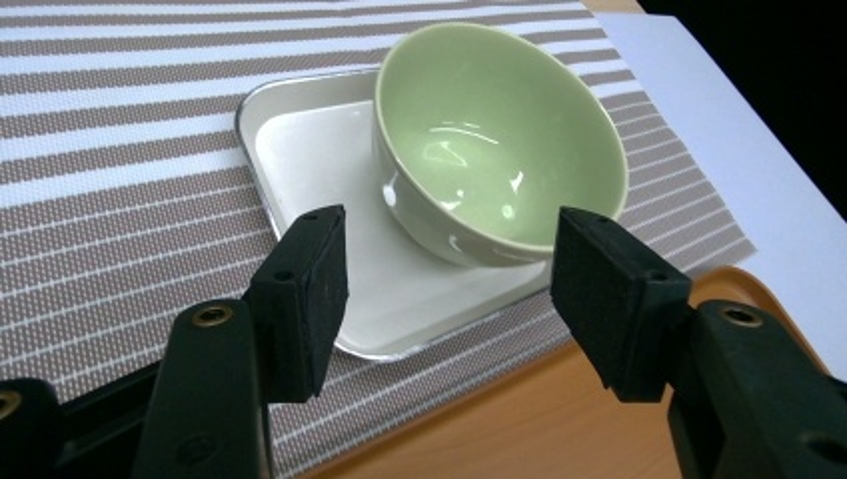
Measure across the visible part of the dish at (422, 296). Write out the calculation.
Physical span ≈ 15.1 cm
Edge pixels: (317, 76), (456, 330)
Span in pixels = √((456 − 317)² + (330 − 76)²) = 290 px
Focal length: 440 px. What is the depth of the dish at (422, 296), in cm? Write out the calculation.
Depth = focal length × physical span ÷ span in pixels = 440 × 15.1 ÷ 290 = 22.9 cm
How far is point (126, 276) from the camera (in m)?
0.174
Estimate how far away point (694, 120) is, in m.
0.367
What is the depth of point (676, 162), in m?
0.330
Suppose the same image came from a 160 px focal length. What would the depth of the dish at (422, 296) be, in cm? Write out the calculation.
Depth = focal length × physical span ÷ span in pixels = 160 × 15.1 ÷ 290 = 8.3 cm
